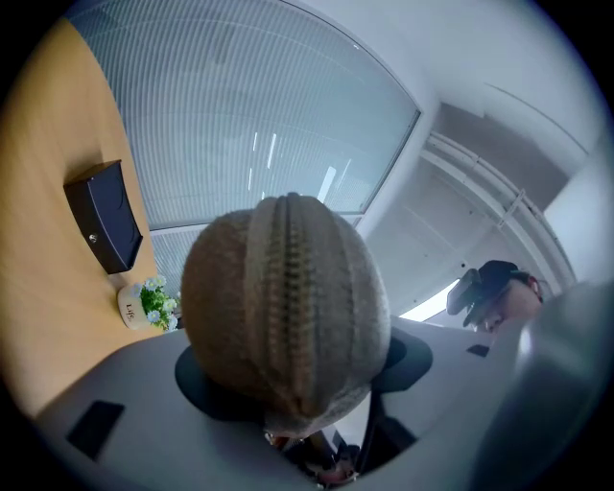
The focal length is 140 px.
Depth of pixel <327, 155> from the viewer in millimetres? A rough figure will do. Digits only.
751
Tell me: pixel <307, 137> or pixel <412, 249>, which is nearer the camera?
pixel <307, 137>
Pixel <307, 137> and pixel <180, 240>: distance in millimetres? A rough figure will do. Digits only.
882
